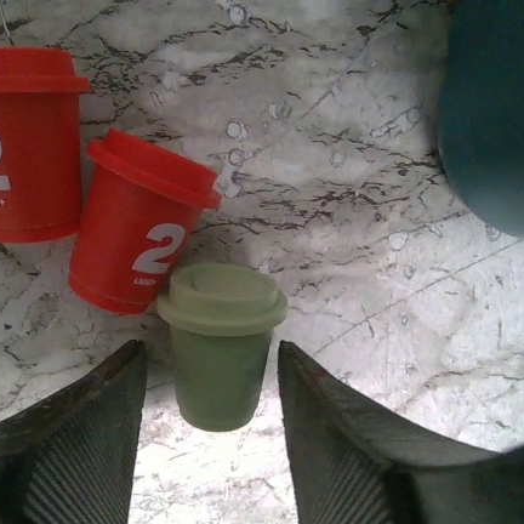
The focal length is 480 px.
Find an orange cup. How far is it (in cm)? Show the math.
Pixel: (12, 96)
Endpoints: (9, 47), (9, 241)
Apparent size = 241 - 47 = 194 px
Physical size ≈ 4.4 cm
Distance = focal length × physical size / apparent size = 480 × 4.4 / 194 = 10.9 cm
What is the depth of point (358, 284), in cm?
16.1
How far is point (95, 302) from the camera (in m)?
0.13
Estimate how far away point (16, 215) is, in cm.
11.6
